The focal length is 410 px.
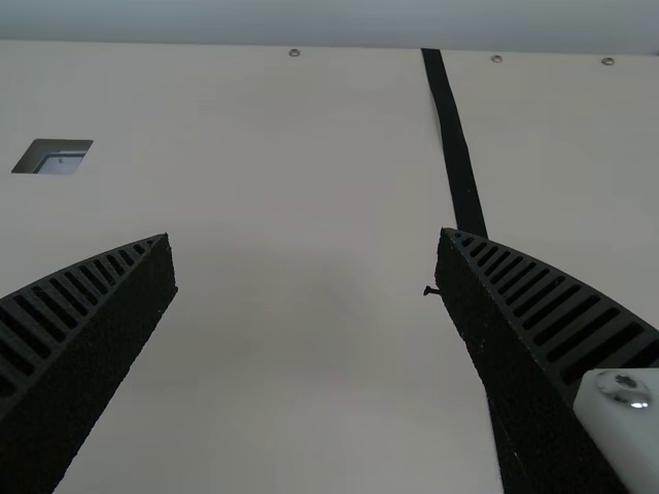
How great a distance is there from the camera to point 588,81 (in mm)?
483

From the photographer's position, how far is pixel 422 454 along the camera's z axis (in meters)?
0.241

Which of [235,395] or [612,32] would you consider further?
[612,32]

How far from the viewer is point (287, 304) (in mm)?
299

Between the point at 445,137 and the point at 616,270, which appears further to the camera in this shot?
the point at 445,137

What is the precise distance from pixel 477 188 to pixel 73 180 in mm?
377

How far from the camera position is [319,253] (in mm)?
327

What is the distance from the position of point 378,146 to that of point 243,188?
14.1 centimetres

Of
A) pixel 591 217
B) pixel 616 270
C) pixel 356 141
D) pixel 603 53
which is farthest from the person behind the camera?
pixel 603 53

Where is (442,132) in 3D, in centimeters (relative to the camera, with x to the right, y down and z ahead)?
(11.7, -11.9, 42.1)

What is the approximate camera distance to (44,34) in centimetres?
56.6

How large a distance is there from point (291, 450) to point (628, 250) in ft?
1.018

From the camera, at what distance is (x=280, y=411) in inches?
10.01

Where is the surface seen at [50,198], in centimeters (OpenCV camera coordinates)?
(-25.4, -4.4, 36.4)

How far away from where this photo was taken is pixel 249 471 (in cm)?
23.4

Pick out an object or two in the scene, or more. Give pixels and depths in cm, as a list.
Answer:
- black strip (460,171): 38.6 cm

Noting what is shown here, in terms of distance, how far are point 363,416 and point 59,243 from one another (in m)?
0.280

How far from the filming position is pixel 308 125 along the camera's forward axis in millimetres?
427
